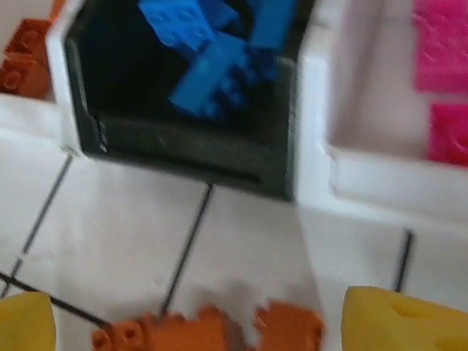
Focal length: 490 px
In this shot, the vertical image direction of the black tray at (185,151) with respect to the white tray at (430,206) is up.
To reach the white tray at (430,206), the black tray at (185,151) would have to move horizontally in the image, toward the right.
